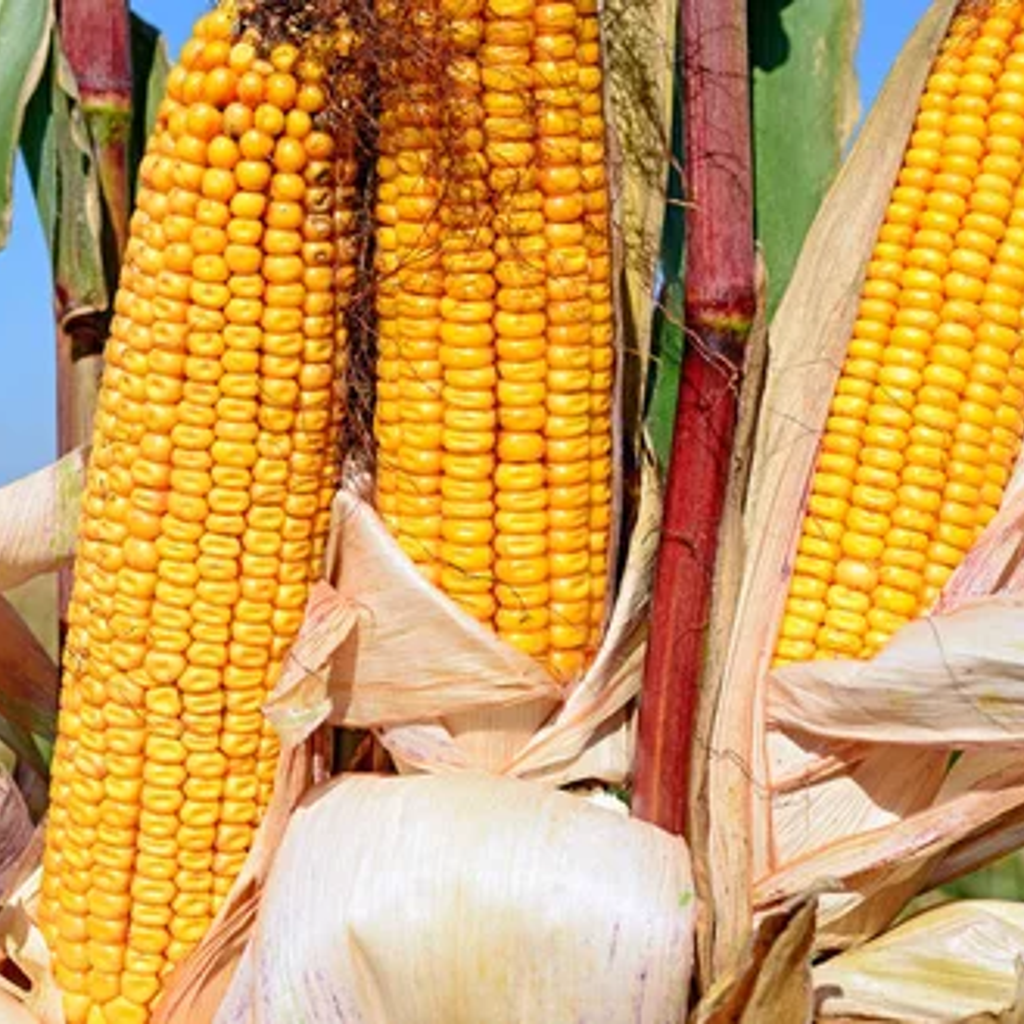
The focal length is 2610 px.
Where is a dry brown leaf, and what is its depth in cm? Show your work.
Position in the image: (415, 639)
Edges: (337, 543), (540, 717)
Size in pixels = √((540 − 337)² + (717 − 543)²) = 267 px
Real size ≈ 6.0 cm
Distance from the camera = focal length × real size ÷ size in pixels = 2610 × 6.0 ÷ 267 = 58.7 cm
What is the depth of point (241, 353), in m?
0.565
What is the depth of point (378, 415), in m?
0.590
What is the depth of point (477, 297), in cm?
57.3
